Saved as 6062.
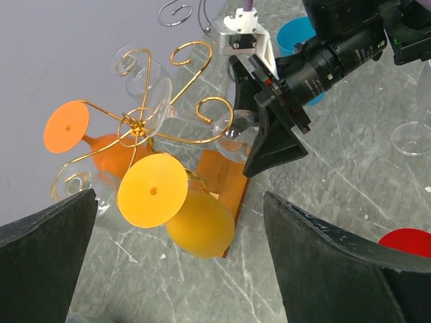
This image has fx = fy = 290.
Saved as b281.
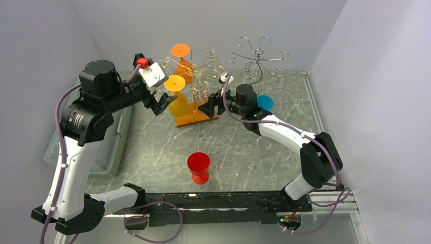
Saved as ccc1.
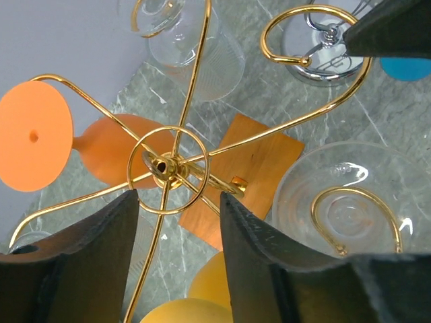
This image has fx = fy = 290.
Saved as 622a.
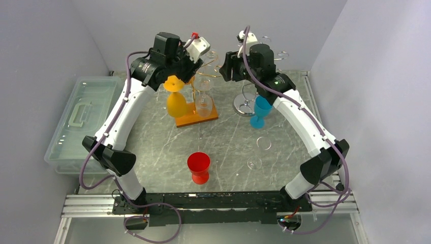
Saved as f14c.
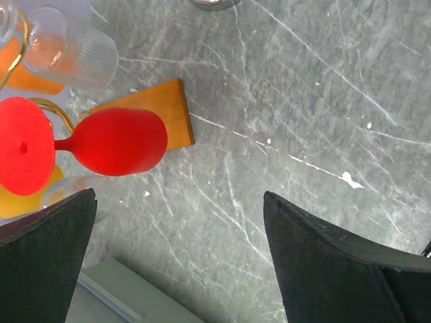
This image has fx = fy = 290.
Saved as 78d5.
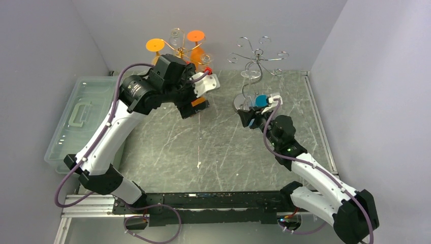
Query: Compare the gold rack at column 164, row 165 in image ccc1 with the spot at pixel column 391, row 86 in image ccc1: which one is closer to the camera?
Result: the gold rack at column 164, row 165 in image ccc1
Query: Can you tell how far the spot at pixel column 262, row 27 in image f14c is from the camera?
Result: ~47.1 cm
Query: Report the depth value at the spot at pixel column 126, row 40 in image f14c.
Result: ~55.9 cm
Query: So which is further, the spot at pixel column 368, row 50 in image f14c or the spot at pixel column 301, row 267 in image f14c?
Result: the spot at pixel column 368, row 50 in image f14c
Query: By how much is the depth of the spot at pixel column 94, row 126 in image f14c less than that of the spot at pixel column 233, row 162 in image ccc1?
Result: 20.2 cm
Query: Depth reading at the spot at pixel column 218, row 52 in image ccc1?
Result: ~23.3 cm
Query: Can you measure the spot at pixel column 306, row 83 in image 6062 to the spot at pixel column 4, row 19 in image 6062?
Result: ~50.2 cm
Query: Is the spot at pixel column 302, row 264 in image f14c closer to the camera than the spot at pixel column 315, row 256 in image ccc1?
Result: no
